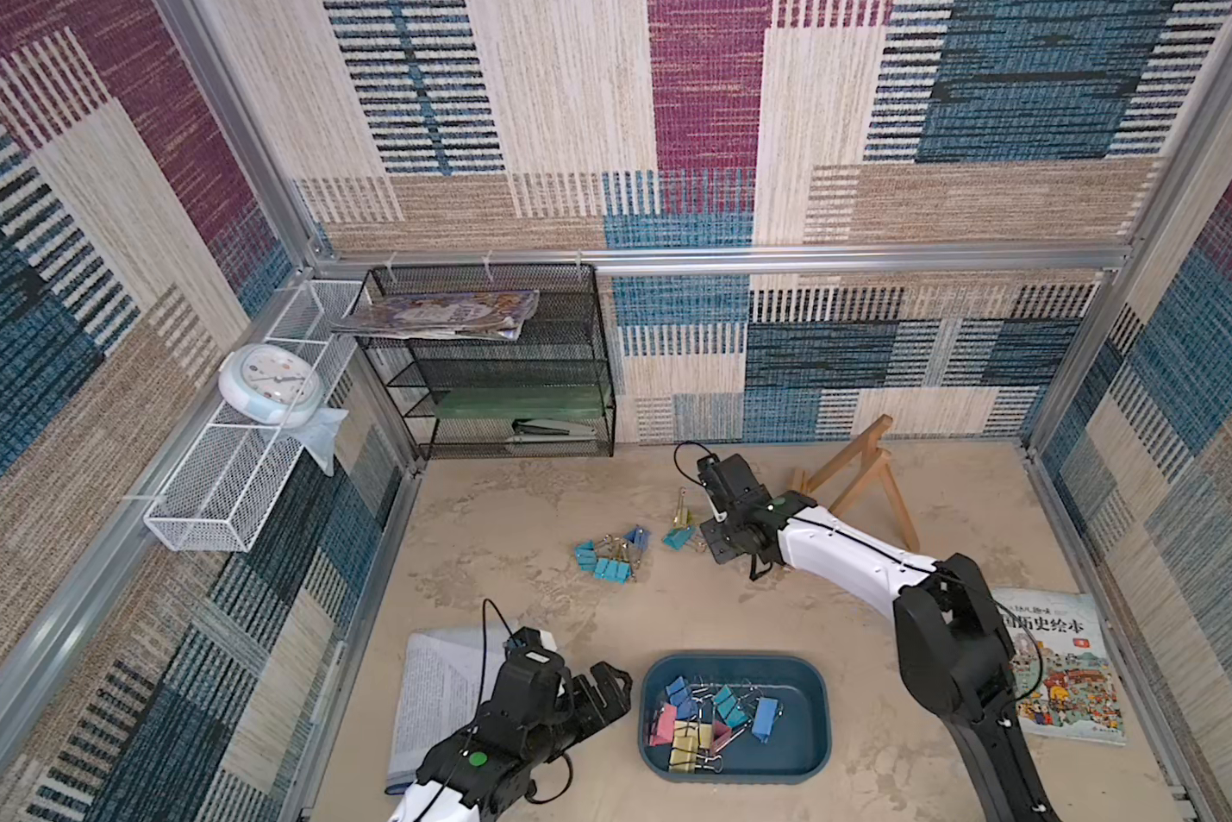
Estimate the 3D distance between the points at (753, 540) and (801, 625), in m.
0.296
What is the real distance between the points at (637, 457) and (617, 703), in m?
0.575
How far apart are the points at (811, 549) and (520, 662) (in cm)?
31.9
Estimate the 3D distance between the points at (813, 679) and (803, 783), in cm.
13.1
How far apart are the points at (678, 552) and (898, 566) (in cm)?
51.3
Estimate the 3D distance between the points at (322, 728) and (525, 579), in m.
0.355
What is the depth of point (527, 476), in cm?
118.7
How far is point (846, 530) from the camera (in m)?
0.689
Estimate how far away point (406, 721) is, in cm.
89.1
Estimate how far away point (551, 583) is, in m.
1.045
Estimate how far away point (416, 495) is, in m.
1.169
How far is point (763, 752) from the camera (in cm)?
87.1
